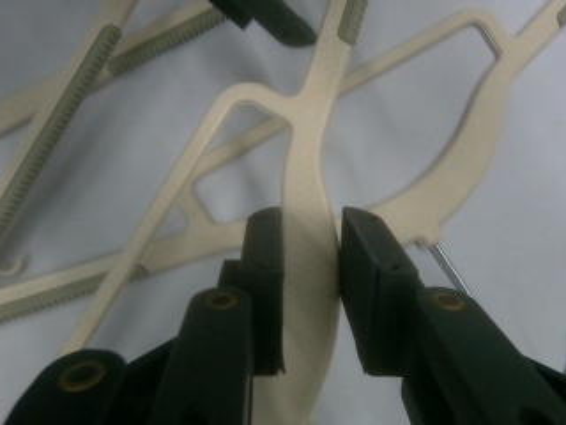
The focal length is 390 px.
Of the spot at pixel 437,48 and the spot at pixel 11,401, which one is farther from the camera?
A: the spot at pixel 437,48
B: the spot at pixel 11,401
A
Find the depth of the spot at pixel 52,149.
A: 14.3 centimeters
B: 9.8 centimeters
A
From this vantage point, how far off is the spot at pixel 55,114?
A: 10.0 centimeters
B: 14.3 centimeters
B
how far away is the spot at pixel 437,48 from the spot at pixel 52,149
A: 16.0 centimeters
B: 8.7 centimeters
A
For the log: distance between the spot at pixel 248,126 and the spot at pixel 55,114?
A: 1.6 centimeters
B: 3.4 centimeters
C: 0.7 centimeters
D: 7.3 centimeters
D
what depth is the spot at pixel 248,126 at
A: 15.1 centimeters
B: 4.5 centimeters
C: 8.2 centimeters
A
